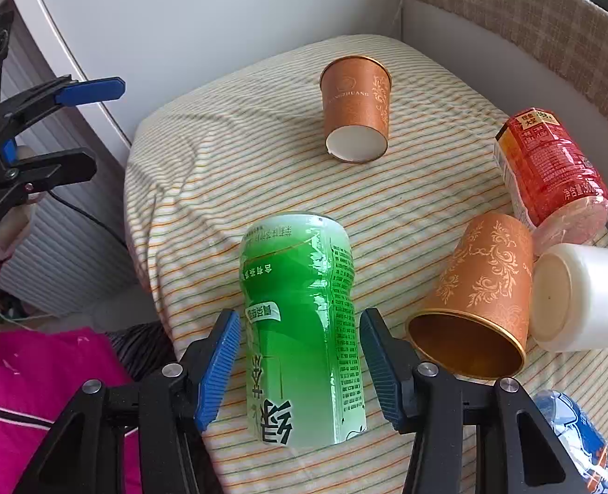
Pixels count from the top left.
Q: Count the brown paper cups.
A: Two
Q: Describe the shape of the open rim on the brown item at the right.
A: Round
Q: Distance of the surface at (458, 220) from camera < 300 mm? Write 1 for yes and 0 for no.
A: 1
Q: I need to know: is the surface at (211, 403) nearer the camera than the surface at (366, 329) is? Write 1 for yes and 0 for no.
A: 1
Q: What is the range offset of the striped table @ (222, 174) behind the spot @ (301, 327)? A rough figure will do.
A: 133 mm
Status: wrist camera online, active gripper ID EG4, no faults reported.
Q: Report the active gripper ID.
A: EG4
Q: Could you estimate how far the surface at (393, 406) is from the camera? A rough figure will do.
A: 71 mm
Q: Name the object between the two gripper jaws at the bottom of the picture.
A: It is a green bottle with a printed label.
